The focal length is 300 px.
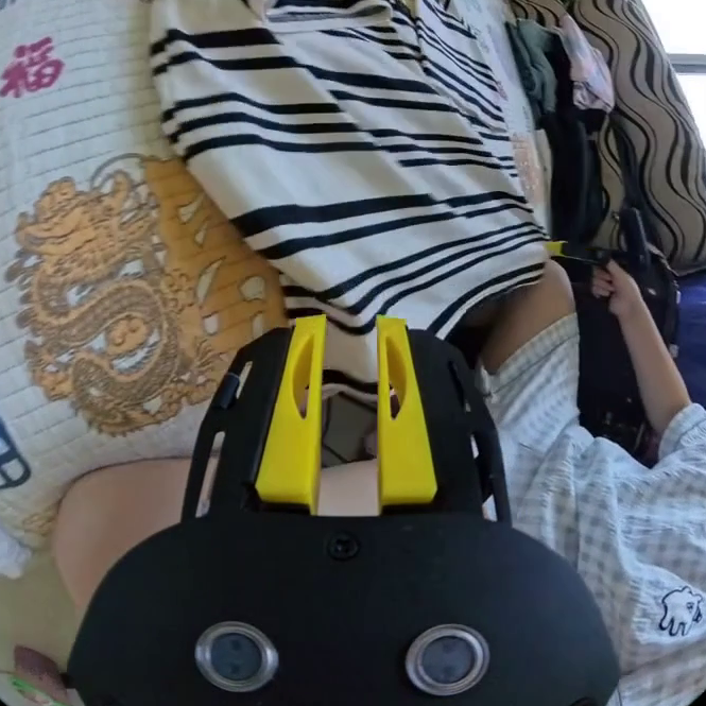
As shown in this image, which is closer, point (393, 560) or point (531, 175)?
point (393, 560)

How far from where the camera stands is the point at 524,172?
565 mm

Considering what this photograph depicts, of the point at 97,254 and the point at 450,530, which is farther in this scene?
the point at 97,254

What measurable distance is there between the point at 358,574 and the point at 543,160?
1024 mm

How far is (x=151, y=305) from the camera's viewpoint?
178 millimetres

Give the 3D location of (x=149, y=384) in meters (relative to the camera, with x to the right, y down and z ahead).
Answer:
(-0.145, 0.027, 0.184)

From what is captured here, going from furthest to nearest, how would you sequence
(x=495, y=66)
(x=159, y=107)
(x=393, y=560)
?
(x=495, y=66) > (x=159, y=107) > (x=393, y=560)

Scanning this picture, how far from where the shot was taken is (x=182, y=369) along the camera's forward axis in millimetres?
200

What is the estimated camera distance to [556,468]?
1.132ft

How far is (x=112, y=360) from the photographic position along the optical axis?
0.537 feet

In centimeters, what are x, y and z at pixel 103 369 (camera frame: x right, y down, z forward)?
(-16.9, 1.7, 16.0)

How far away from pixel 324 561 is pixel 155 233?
0.704 feet

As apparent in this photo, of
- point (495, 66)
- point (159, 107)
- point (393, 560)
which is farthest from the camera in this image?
point (495, 66)

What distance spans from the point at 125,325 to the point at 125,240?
5.8 centimetres

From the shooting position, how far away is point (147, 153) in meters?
0.15

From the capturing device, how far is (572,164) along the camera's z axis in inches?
25.05

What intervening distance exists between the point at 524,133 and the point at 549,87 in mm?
300

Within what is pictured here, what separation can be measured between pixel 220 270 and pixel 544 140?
100.1 cm

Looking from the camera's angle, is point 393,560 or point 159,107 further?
point 159,107

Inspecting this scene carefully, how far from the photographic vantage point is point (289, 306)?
23.9 cm

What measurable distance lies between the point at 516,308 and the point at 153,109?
27.94 inches

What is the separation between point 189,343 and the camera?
0.657ft

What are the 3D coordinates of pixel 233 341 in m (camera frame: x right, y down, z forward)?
(-0.093, -0.007, 0.220)
